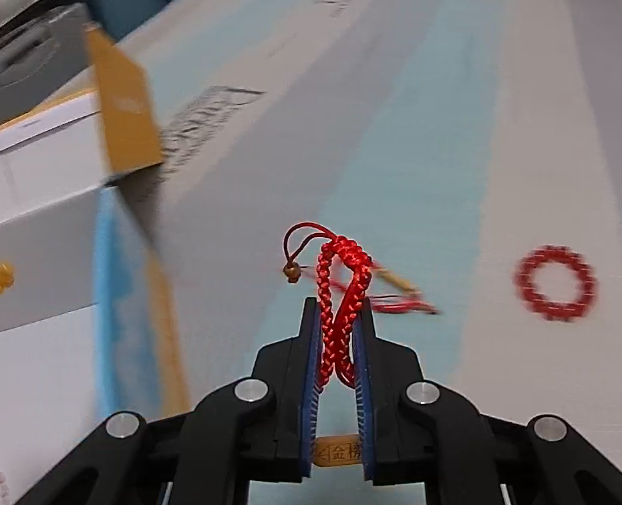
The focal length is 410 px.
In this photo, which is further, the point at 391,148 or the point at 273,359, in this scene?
the point at 391,148

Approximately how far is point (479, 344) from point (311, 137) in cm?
31.2

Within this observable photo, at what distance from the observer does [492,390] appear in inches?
10.33

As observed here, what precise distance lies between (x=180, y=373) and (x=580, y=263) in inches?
13.82

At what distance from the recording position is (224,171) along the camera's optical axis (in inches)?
18.06

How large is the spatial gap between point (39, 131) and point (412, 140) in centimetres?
47.9

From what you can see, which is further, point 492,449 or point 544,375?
point 544,375

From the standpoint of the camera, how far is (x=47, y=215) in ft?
0.879

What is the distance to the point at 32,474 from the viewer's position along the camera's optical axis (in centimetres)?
25.4

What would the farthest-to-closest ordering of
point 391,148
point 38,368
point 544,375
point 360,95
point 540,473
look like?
1. point 360,95
2. point 391,148
3. point 38,368
4. point 544,375
5. point 540,473

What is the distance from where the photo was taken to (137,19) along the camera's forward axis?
0.942 metres

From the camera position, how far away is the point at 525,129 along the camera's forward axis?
0.452 meters

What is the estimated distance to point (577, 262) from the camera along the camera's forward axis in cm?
31.4

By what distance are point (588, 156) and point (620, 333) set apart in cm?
24.8

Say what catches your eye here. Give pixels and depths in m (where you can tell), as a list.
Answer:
- red bead ring [556, 284]
- striped bed cover [464, 150]: 0.437 m
- red braided cord bracelet [341, 304]

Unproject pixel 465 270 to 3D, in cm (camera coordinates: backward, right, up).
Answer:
(-33.2, 13.0, -1.7)

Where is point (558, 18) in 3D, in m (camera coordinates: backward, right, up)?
(-0.649, 0.518, 0.484)

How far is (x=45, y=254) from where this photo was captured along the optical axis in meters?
0.293
